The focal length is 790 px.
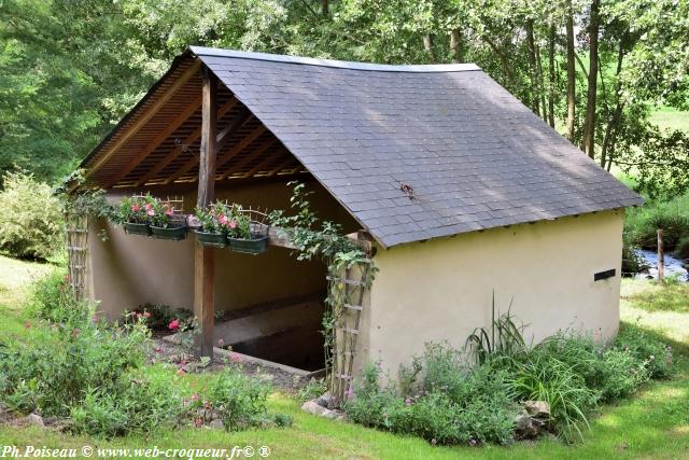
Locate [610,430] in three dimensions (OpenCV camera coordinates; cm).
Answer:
(288, 217, 850)

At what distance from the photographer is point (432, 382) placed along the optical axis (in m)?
8.27

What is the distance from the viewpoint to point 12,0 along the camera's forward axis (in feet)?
57.8

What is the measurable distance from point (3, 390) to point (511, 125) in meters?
8.12

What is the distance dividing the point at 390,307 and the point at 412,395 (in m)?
1.03

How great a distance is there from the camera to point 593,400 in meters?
8.86

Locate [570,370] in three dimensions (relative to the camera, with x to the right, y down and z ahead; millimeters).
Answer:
(2607, 1618, 9078)

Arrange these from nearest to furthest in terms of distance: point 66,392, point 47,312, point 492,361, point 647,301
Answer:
1. point 66,392
2. point 492,361
3. point 47,312
4. point 647,301

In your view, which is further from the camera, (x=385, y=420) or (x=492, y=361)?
(x=492, y=361)

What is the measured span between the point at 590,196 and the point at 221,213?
204 inches

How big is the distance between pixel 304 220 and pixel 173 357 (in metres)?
2.49

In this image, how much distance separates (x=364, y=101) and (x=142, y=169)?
130 inches

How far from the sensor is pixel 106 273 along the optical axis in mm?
11031

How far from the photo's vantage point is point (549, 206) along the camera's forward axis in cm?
995

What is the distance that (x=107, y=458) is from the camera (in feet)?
16.3

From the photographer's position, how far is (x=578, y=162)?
38.0ft

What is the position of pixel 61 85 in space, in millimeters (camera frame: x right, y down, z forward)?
(-7095, -3622, 19719)

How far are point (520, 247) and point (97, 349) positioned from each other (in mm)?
5700

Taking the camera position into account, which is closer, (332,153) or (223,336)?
(332,153)

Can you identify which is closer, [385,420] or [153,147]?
[385,420]

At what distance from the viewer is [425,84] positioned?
11.7 meters

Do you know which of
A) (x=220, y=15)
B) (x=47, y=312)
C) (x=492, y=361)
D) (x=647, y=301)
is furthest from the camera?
(x=220, y=15)

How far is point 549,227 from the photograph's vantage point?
1023cm
